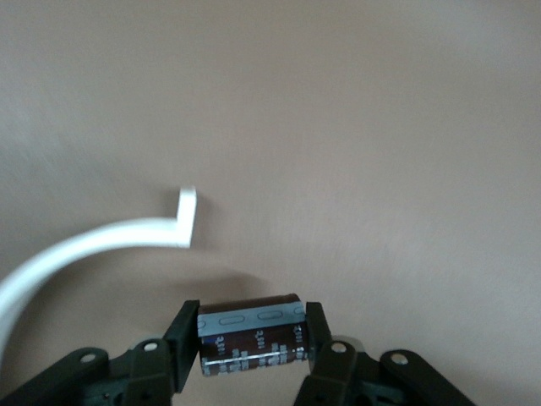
Query: Point to a capacitor. Answer NOT_FOUND if you can't see it.
Result: (254, 334)
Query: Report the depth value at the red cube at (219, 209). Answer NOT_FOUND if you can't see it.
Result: NOT_FOUND
Query: Compute the norm of the vector from the spot at (439, 13) to the spot at (232, 311).
Result: 0.225 m
Query: Please report the distance between the lens and the spot at (317, 120).
Result: 0.193 m
